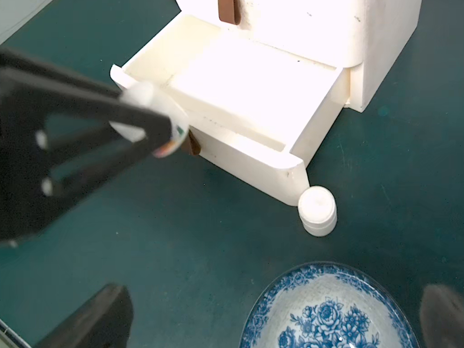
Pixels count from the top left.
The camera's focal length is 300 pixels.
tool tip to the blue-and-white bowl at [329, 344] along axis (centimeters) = 7.7
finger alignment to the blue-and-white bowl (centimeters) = right by 4.7 and down by 14.9
